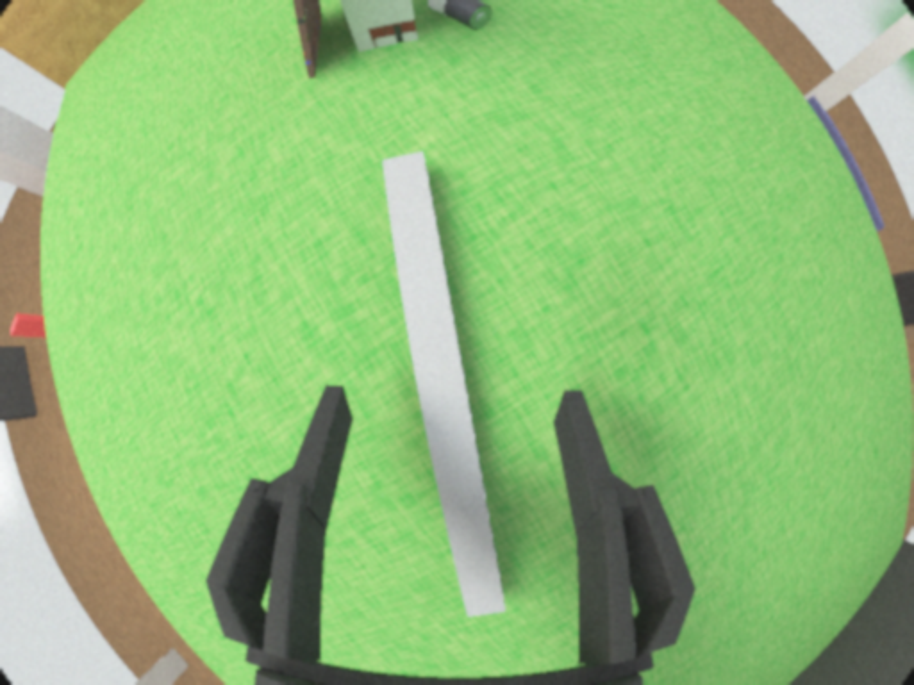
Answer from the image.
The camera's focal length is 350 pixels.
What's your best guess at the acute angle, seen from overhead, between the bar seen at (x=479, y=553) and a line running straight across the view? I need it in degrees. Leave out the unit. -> 80
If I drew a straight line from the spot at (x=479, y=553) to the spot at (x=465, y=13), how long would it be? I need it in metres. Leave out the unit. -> 0.373
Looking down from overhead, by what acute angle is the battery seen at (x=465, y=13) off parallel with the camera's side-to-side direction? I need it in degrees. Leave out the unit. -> 48
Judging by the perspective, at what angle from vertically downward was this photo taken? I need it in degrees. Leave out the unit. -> 2
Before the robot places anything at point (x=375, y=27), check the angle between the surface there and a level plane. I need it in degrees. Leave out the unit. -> 90
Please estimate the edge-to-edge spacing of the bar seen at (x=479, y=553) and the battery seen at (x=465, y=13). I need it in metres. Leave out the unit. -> 0.142
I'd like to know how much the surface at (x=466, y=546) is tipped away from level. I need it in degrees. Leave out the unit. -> 0
